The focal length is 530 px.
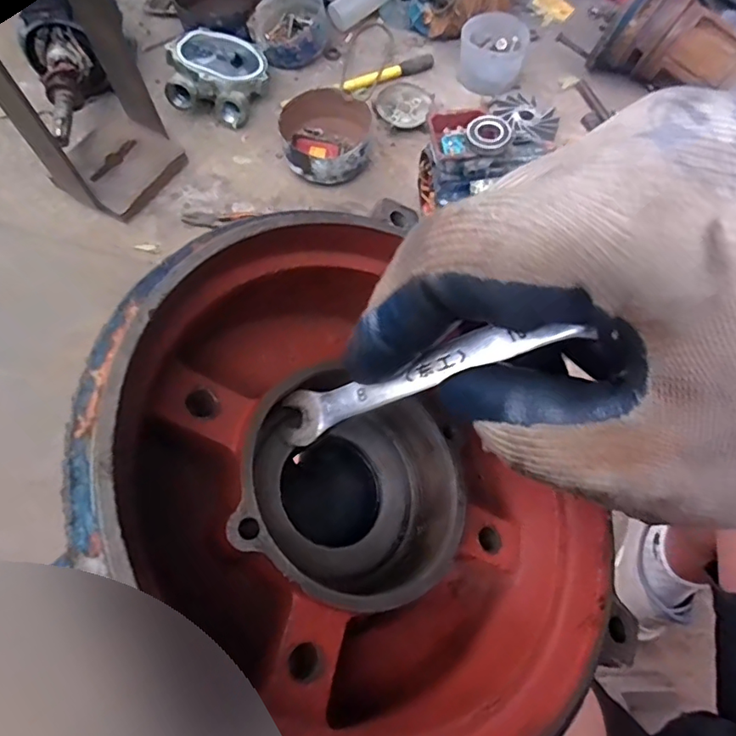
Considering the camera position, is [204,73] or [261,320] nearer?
[261,320]

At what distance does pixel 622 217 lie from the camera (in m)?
0.097

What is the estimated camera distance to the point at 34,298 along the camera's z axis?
3.270 ft

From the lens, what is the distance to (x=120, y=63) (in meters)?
0.987

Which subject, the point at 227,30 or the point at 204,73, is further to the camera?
the point at 227,30

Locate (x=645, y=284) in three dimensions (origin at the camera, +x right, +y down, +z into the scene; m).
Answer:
(0.051, -0.015, 0.098)

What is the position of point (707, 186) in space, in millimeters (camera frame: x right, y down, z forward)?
(59, -31, 91)

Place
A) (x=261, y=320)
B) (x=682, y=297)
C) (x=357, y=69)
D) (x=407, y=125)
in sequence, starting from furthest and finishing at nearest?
(x=357, y=69) → (x=407, y=125) → (x=261, y=320) → (x=682, y=297)

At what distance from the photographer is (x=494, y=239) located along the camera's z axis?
11.1 cm

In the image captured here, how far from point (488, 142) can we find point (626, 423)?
0.818m

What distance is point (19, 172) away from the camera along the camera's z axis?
112.7 centimetres

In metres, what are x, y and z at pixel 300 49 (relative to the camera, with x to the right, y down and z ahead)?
(-0.157, -0.737, 1.224)

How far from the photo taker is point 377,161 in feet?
3.857

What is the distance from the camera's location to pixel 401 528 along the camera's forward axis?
19.3 cm

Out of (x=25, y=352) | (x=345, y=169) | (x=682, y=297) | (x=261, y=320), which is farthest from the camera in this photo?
(x=345, y=169)

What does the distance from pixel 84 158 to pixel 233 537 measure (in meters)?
1.204

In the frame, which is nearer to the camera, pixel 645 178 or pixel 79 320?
pixel 645 178

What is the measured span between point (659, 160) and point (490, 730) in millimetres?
138

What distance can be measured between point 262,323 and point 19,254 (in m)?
1.081

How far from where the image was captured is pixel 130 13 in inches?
52.97

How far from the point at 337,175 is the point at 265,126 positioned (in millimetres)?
254

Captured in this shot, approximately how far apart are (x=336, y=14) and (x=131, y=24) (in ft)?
1.700

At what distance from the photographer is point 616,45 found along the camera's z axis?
1169 mm
